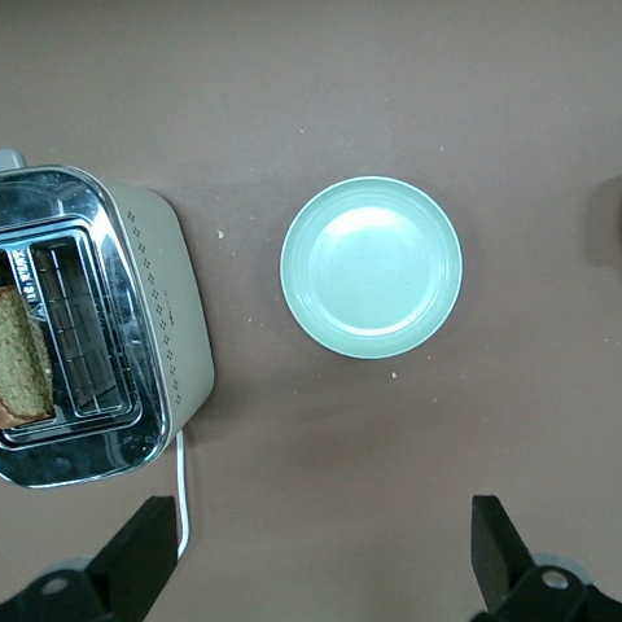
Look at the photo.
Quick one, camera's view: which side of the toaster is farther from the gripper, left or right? left
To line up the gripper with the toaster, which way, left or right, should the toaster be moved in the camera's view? right
